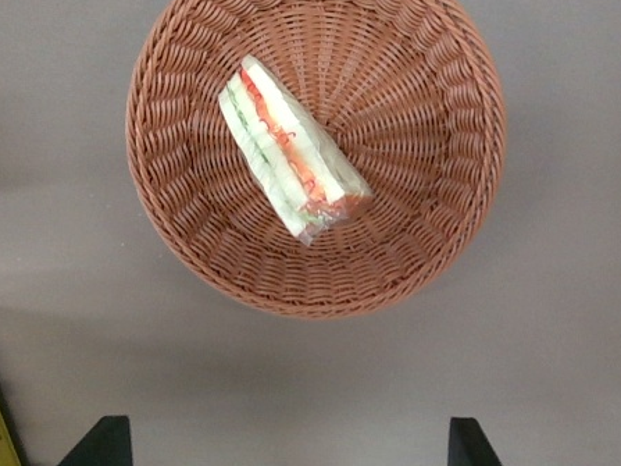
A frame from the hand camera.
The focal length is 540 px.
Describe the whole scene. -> A round, reddish-brown woven basket sits on a plain grey surface, with a wrapped sandwich inside it. Two dark gripper tips show at the bottom edge of the photo. A bit of something yellow and black is visible in the lower left corner.
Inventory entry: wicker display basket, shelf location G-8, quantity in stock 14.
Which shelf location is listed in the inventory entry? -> The listed shelf location is G-8.
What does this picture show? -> It shows a wrapped sandwich lying in a round woven basket on a grey surface, seen from above with two dark gripper tips in view.
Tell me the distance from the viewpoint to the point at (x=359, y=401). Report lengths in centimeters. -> Approximately 56.6 cm.
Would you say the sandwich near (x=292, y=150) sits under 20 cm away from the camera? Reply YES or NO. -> NO.
